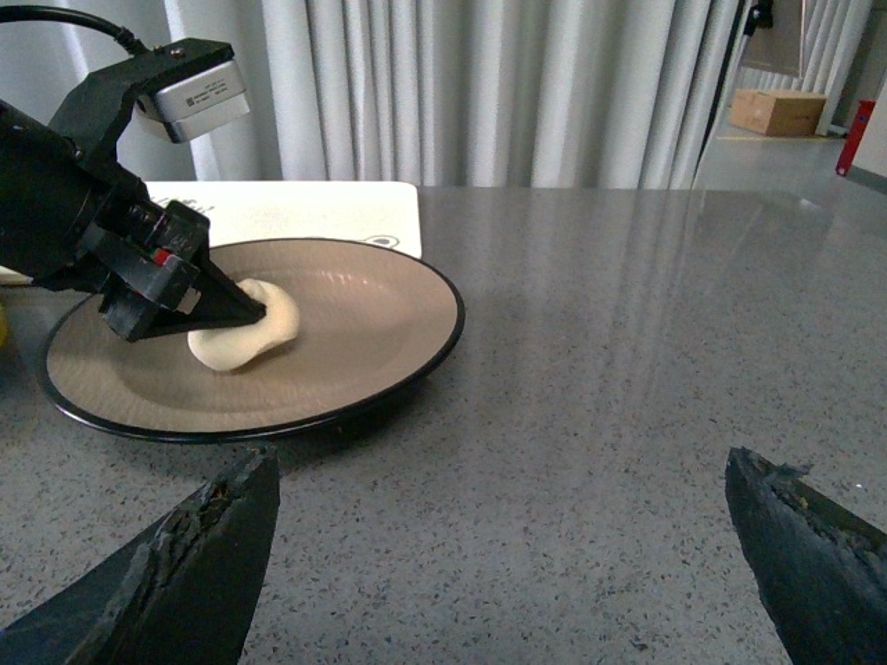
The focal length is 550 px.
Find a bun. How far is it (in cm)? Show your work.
Location: (262, 330)
Edges: (210, 368), (284, 291)
Size in the image = sqrt((284 - 210)**2 + (368 - 291)**2) = 107 px
True size ~ 6.1 cm
Distance from the camera = focal length * true size / size in the image = 550 * 6.1 / 107 = 31.4 cm
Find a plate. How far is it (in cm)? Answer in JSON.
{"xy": [367, 324], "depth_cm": 34.7}
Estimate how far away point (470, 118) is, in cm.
70.4
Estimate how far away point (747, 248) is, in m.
0.55
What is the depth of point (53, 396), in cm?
23.3
